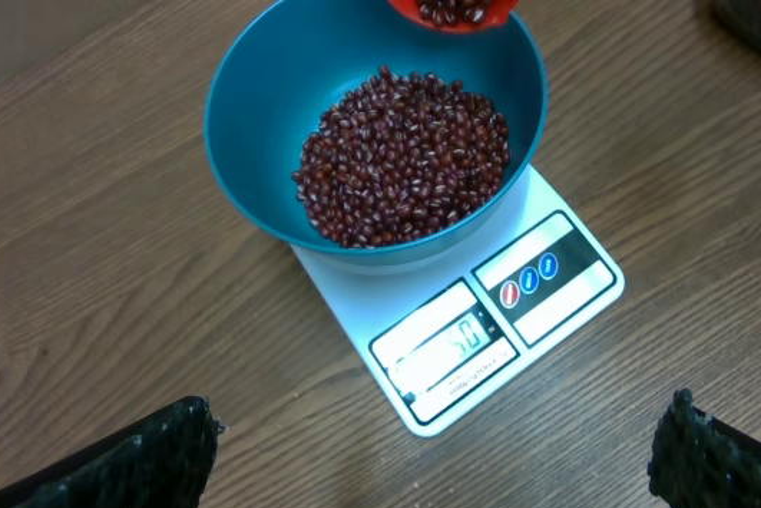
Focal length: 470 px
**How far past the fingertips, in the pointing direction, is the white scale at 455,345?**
around 0.145 meters

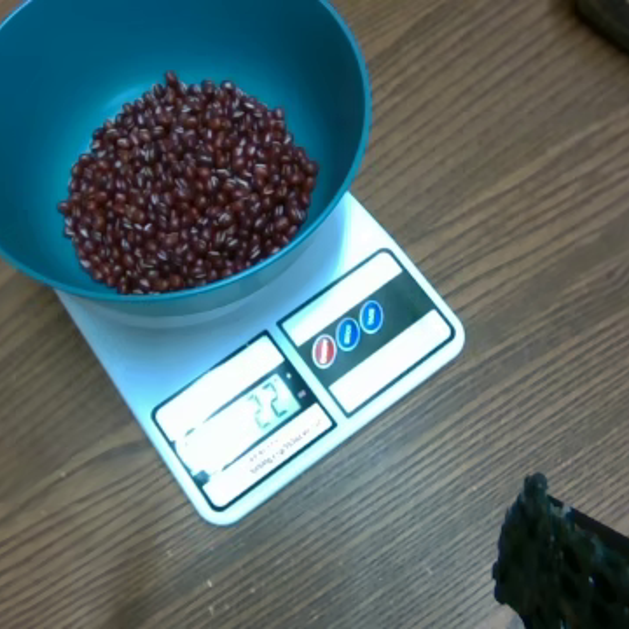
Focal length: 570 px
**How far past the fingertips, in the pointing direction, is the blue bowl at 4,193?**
around 0.170 meters

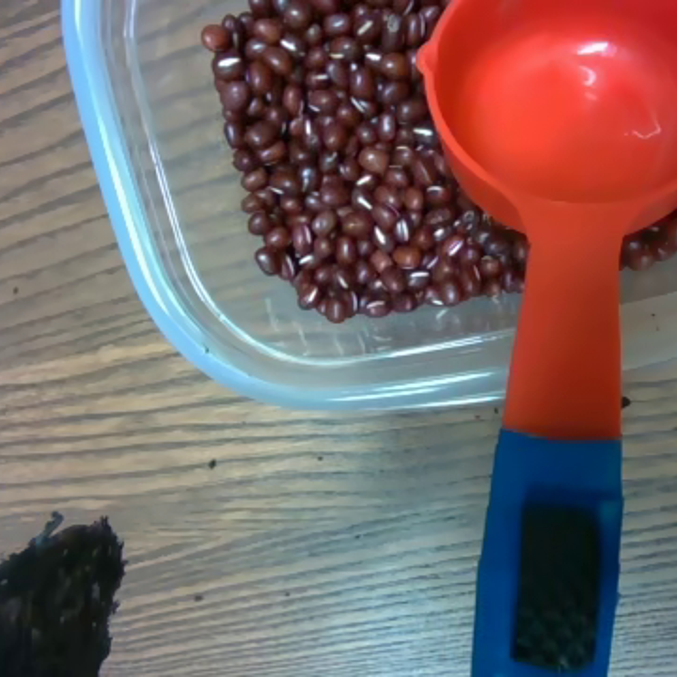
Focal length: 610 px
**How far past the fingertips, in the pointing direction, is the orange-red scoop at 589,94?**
around 0.077 meters

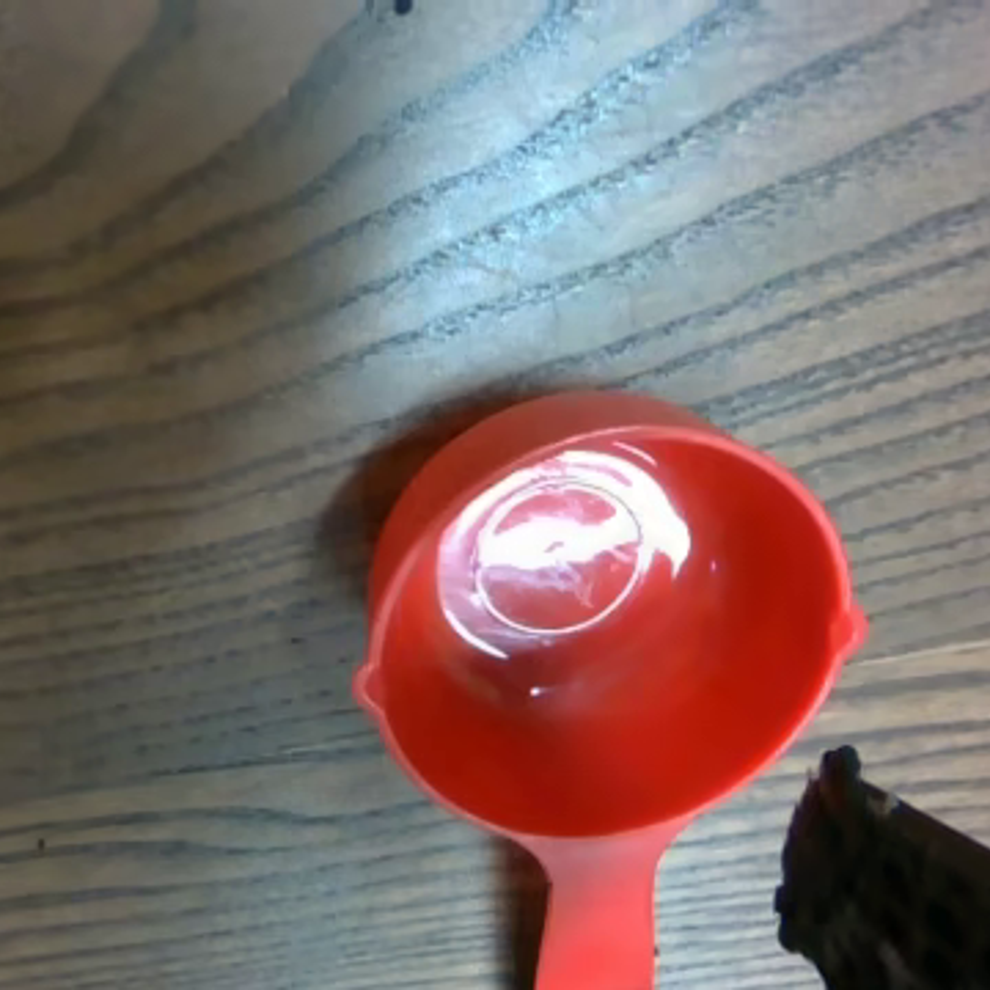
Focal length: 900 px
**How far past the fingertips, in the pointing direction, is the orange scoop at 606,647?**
around 0.049 meters

